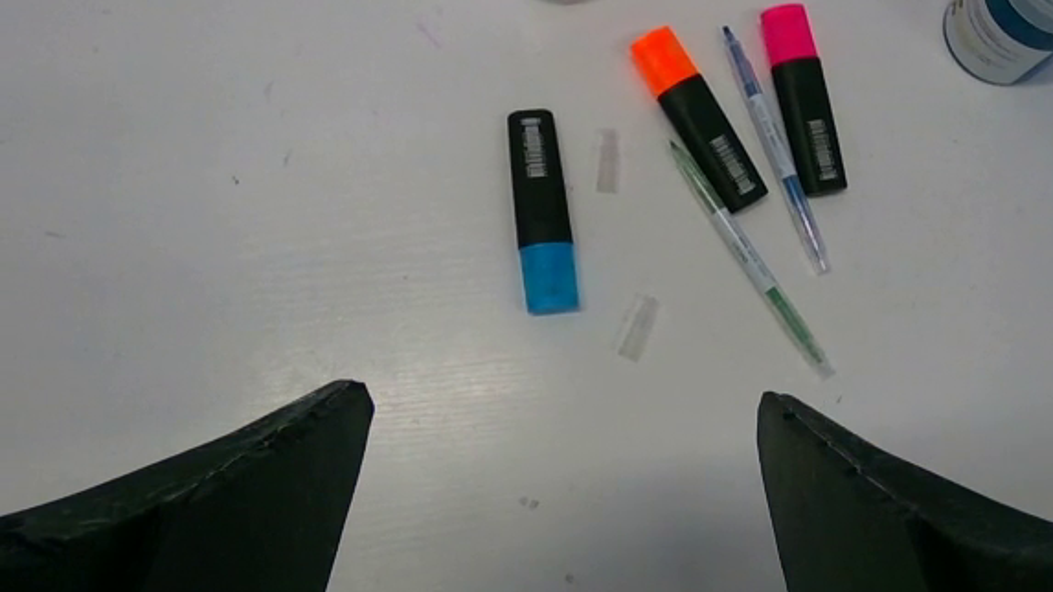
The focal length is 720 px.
From this photo, how wide is the blue-capped highlighter at [537, 170]? Give it in cm. Number only.
=> 2.5
How wide is the pink-capped highlighter at [794, 59], so I know how far to open the claw? Give it in cm. Number only.
=> 2.6
The pink-capped highlighter at [794, 59] is how far from the camera? Give it in cm. Number only.
=> 38.1
Before I do anything, I need to know how wide the orange-capped highlighter at [664, 63] is. Give it in cm. Number only.
=> 2.5
What is the longest measurement of the pink-capped highlighter at [794, 59]? Give it in cm. Number only.
=> 10.5
Could you tell me how far apart the pink-capped highlighter at [794, 59] and the green pen at [732, 234] really are? Give it in cm. Number only.
=> 10.1
Can you estimate how long the orange-capped highlighter at [664, 63] is? Give it in cm. Number only.
=> 10.3
The blue-capped highlighter at [537, 170] is how far from the orange-capped highlighter at [664, 63]? Give it in cm. Number only.
=> 8.9
